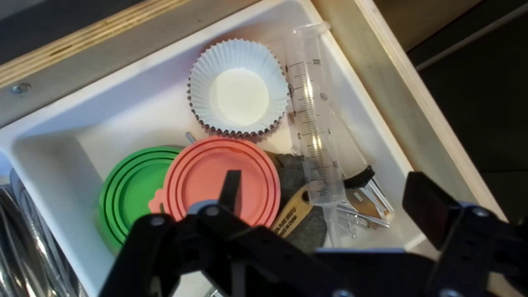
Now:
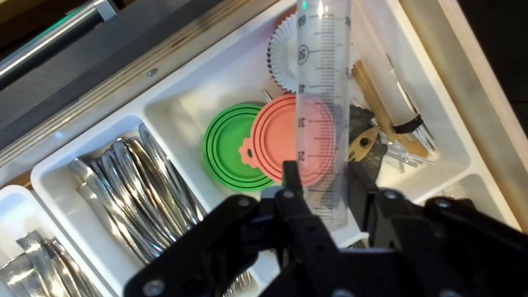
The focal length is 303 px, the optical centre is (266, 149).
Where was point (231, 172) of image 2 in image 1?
hidden
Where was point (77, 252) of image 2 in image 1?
out of view
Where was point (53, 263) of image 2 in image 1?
out of view
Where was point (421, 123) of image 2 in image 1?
[373, 175]
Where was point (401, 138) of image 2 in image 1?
[350, 198]
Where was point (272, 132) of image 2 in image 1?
[193, 182]
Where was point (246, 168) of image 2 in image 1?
hidden
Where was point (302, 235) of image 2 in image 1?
on the gripper
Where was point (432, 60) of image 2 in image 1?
[375, 103]
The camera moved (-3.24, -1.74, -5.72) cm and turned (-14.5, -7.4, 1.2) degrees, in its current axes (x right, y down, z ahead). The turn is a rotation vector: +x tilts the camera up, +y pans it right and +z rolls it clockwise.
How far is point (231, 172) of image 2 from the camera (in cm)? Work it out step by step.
Same point in image 1: hidden, so can't triangulate
Estimated depth ≈ 31.7 cm
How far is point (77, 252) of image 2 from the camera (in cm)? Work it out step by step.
Same point in image 1: out of view, so can't triangulate
Estimated depth ≈ 28.9 cm
